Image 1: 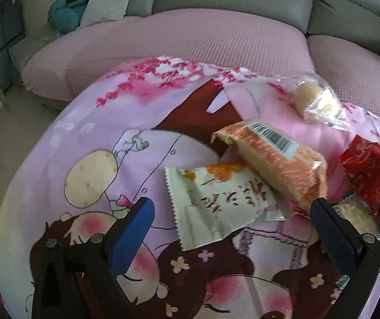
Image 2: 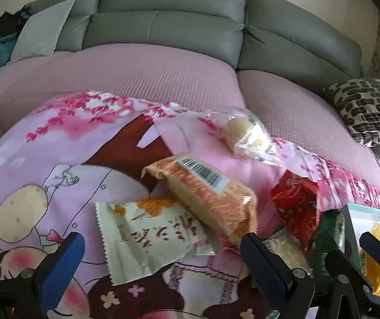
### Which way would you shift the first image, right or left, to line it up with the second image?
Left

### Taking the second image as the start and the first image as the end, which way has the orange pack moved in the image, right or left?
Right

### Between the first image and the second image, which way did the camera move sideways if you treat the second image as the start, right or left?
Left

